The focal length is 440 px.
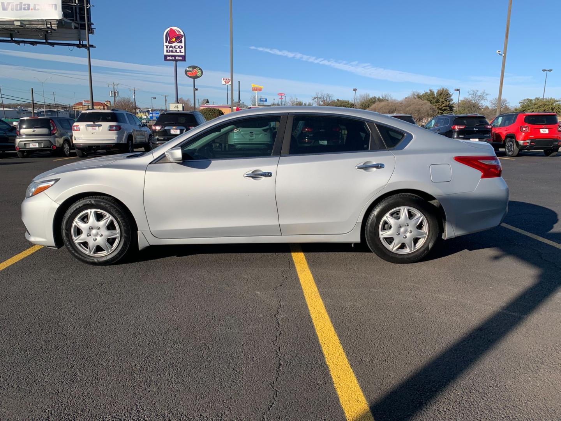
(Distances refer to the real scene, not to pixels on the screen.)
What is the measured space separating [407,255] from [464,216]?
73 cm

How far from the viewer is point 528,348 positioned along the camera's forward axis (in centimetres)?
301

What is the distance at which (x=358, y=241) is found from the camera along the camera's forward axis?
4.61 meters

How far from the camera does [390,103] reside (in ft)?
204

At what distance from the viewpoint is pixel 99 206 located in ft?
14.7

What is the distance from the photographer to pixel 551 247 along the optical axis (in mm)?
5262

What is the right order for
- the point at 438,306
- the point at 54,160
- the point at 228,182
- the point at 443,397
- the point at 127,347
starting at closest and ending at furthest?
the point at 443,397
the point at 127,347
the point at 438,306
the point at 228,182
the point at 54,160

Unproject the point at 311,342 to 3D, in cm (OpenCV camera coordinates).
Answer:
(22, 94, 310)

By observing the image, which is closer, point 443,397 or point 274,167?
point 443,397

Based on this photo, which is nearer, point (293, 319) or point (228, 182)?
point (293, 319)

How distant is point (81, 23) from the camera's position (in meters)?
28.5

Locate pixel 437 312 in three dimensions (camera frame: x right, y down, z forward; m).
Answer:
(1.29, 0.84, 3.58)

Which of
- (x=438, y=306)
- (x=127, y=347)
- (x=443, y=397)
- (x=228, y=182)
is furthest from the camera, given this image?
(x=228, y=182)

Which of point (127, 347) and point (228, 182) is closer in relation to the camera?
point (127, 347)

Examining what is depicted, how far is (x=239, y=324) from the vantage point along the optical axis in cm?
338

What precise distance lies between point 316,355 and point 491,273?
8.12 feet

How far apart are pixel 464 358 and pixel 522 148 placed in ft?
53.6

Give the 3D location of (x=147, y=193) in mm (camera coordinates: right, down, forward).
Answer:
(-1343, -172, 4418)

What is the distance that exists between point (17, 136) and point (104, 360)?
663 inches

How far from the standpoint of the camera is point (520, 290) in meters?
4.02

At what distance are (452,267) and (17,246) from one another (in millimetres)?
5122

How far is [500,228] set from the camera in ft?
20.3

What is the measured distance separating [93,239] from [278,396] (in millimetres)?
2878
